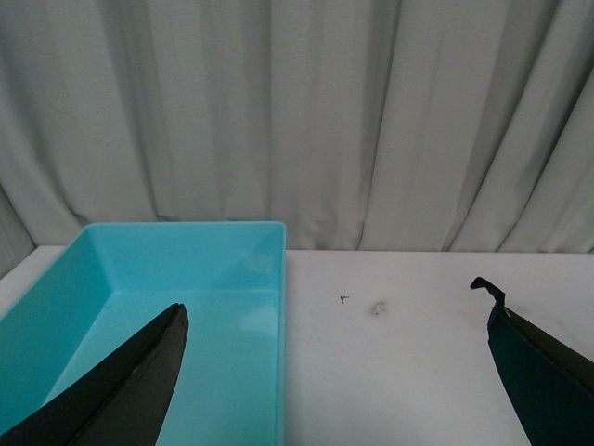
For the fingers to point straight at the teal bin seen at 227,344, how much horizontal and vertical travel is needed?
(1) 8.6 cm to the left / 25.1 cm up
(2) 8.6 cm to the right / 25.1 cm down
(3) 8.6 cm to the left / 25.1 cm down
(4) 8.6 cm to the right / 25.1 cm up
3
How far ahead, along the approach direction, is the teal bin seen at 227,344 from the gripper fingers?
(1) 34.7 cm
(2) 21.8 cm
2
